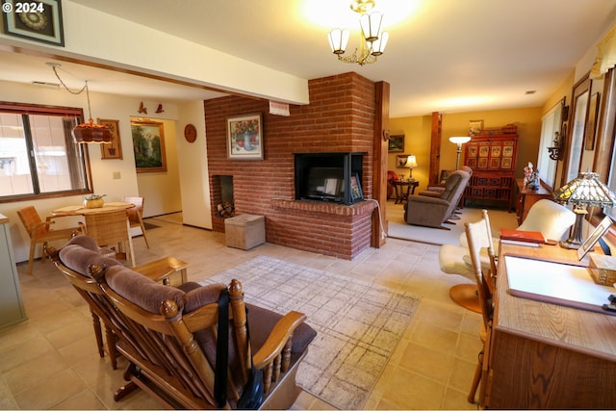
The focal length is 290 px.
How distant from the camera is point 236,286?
945 millimetres

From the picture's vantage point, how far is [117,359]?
1.94 m

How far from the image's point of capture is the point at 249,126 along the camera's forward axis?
4.30m

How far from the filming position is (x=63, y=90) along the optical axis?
4.00m

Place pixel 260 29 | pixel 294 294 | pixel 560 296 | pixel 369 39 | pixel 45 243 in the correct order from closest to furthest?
pixel 560 296 < pixel 369 39 < pixel 260 29 < pixel 294 294 < pixel 45 243

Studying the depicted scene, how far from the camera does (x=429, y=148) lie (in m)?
7.31

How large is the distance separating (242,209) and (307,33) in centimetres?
304

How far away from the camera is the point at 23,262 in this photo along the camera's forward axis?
12.4 feet

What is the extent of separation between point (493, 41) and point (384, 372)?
2757 mm

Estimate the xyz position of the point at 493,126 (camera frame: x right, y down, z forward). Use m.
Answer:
(4.22, -1.80, 6.53)

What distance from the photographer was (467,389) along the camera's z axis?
5.39 feet

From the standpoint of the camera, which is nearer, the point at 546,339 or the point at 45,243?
the point at 546,339

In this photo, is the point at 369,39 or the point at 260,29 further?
the point at 260,29

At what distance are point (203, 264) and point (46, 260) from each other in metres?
2.20

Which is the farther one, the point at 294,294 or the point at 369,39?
the point at 294,294

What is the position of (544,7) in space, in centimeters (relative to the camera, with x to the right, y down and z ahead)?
(156, -131, 189)

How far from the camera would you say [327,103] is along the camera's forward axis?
3.54 m

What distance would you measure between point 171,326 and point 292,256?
2990mm

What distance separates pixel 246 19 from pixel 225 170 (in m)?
3.07

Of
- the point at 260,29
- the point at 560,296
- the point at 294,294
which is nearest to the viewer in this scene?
the point at 560,296

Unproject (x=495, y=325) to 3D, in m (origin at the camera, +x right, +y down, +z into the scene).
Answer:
(0.66, 0.43, 1.01)

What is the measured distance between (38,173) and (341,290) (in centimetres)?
440

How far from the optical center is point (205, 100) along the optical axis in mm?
4844
